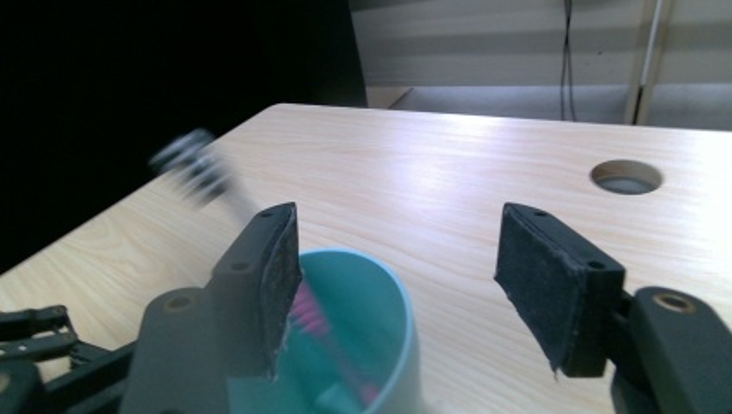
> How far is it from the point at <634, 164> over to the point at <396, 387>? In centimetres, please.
About 31.4 cm.
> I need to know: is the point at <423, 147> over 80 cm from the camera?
Nope.
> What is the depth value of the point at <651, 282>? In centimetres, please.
About 22.7 cm.
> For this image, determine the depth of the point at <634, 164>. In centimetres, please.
About 31.8 cm.
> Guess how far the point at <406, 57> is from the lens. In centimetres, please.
About 158.9 cm.
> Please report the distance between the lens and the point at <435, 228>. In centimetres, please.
About 31.6 cm.
